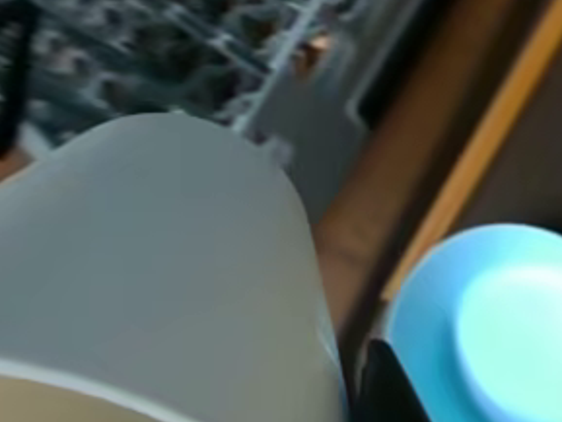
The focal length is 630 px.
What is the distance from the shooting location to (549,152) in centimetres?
33.9

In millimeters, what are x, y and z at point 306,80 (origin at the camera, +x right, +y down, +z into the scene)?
(15, -74, 353)

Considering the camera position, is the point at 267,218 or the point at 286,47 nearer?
the point at 267,218

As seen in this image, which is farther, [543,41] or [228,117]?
[228,117]

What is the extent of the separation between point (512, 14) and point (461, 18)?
0.032 metres

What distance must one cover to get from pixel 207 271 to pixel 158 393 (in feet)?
0.079

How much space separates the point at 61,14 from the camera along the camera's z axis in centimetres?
61.2

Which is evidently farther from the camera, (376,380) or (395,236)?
(395,236)

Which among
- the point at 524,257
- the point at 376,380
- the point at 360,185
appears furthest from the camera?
the point at 360,185

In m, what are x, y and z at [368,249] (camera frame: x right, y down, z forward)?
(0.055, 0.024, 0.392)

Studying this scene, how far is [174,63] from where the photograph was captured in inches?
19.90

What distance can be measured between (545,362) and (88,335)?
30.0 centimetres

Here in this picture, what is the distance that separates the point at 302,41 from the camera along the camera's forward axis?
33.8 cm

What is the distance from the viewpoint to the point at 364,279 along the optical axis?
38.8cm

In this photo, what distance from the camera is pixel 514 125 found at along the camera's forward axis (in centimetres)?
35.3

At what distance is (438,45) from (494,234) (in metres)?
0.147

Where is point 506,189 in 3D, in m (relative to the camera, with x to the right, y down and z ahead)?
(0.129, -0.012, 0.349)

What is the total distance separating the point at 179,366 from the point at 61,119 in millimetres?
545

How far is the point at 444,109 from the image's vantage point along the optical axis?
0.381m

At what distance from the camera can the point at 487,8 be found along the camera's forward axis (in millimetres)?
379

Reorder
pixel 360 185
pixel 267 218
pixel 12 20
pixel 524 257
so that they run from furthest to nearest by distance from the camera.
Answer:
pixel 360 185 > pixel 12 20 > pixel 524 257 > pixel 267 218

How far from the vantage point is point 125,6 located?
1.835 ft

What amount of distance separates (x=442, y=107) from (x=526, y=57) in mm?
58
